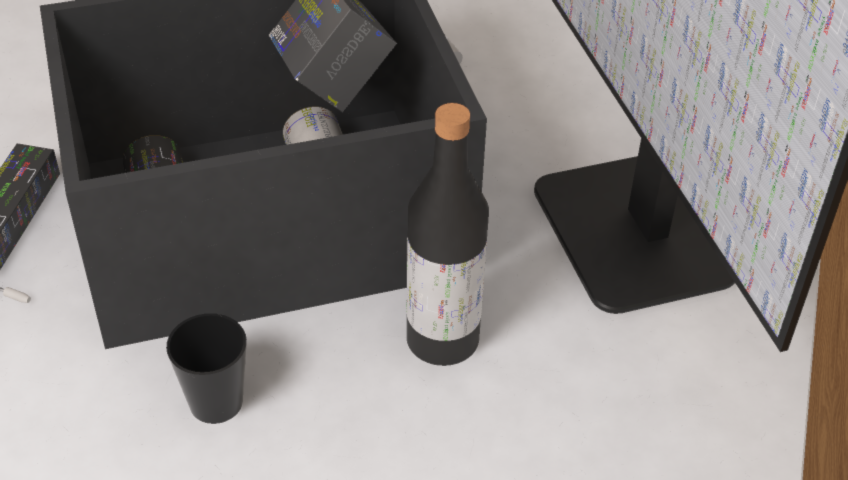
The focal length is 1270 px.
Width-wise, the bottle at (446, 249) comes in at 0.07 m.
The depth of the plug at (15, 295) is 1.33 m.
